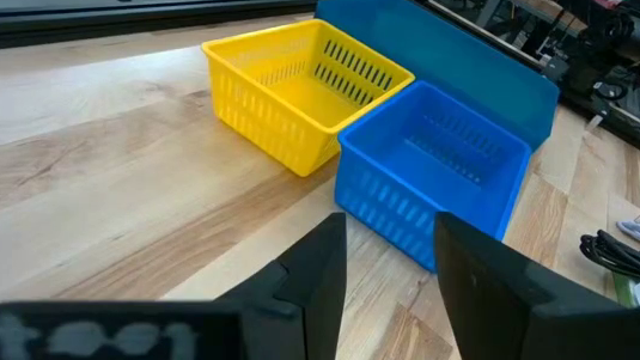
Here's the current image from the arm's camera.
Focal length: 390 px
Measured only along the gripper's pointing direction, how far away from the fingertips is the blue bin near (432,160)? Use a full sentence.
The forward offset of the blue bin near (432,160) from the gripper's fingertips along the gripper's axis is 240mm.

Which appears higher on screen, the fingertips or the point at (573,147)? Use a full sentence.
The point at (573,147) is higher in the photo.

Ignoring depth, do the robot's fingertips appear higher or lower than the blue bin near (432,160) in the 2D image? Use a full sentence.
The robot's fingertips are lower in the 2D image.

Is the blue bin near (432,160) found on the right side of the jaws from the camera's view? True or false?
True.

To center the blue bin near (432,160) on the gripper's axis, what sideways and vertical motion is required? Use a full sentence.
To line the gripper up with the blue bin near (432,160) in its own frame, it should move 56mm to the right and 64mm down.

